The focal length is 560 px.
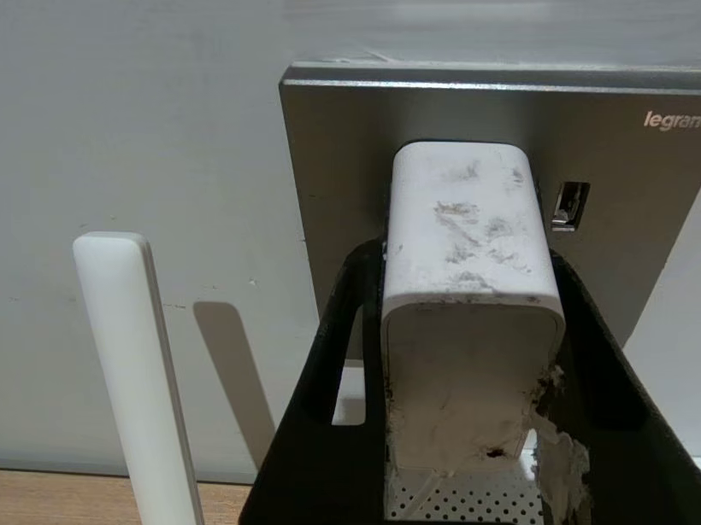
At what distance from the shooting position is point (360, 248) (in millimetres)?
122

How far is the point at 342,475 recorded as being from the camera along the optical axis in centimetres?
7.2

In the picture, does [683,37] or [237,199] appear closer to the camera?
[683,37]

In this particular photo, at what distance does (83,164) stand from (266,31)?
0.194 ft

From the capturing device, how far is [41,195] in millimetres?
149

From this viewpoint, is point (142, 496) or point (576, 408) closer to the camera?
point (576, 408)

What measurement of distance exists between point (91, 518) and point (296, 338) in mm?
136

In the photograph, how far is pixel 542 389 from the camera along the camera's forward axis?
9.8 cm

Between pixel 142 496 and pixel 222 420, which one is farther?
pixel 222 420

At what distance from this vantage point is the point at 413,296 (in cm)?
9.1

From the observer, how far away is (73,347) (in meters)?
0.194

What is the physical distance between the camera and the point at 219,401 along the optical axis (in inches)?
8.15

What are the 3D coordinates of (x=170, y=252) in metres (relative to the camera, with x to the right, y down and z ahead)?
(-0.048, -0.003, 0.157)

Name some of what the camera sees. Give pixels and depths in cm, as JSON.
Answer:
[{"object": "adapter", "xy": [469, 302], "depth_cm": 8.9}, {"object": "wall socket", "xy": [626, 183], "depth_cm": 11.3}]

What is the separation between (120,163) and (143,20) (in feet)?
0.121

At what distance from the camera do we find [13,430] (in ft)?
0.785

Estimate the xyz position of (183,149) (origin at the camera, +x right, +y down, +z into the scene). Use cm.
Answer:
(-3.8, -2.6, 13.3)

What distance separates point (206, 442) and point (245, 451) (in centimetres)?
1.6
